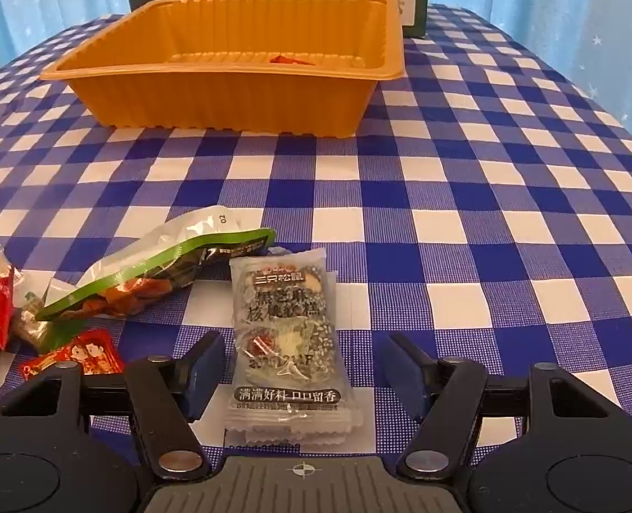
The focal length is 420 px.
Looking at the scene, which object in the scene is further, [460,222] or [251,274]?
[460,222]

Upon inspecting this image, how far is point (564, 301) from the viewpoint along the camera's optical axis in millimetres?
183

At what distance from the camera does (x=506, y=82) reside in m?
0.362

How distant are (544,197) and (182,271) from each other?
22.0 cm

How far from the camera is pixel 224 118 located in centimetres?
28.6

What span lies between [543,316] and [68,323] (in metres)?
0.221

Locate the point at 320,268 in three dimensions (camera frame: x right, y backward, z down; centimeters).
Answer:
(0.2, -17.6, 0.5)

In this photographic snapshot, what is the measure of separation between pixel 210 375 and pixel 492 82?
38.2cm

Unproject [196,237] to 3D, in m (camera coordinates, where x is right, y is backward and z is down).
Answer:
(-0.052, -0.178, -0.008)

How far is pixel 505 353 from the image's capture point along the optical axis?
165 mm

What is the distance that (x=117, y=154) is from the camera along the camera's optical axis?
281mm

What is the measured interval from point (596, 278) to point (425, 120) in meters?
0.180

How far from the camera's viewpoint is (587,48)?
2.065 feet

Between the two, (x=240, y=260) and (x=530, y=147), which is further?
(x=530, y=147)

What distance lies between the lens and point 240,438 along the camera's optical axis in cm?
14.1

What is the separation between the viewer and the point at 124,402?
0.081 meters

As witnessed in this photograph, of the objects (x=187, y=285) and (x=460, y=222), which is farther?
(x=460, y=222)

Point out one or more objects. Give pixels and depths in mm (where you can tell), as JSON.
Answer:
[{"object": "clear-wrapped cake", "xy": [287, 345]}, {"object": "orange tray", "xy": [225, 98], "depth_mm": 266}]
